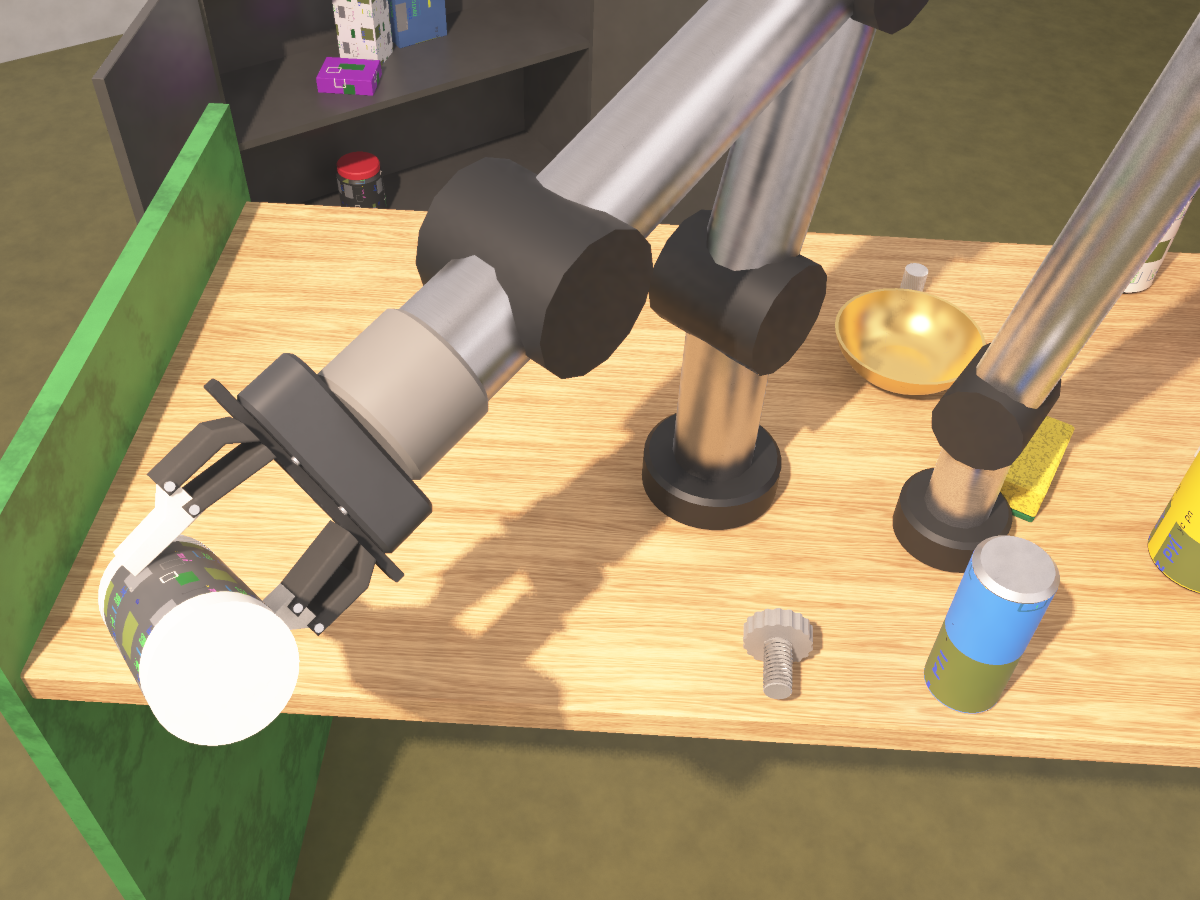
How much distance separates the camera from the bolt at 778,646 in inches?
~30.0 inches
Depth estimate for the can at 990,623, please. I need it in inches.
~27.3 inches
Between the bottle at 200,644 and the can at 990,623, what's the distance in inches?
~18.7 inches
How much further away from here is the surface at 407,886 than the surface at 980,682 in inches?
~30.4 inches
